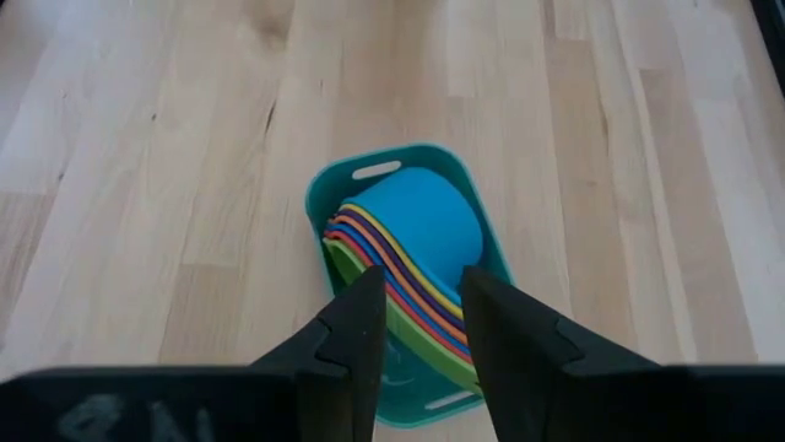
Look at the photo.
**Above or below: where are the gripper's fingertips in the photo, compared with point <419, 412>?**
above

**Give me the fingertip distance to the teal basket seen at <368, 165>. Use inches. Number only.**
6.2

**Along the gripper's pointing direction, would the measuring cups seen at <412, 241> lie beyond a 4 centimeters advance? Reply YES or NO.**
YES

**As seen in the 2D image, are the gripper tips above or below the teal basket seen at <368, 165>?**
below

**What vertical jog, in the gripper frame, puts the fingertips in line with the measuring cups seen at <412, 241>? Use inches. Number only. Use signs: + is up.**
-1.1

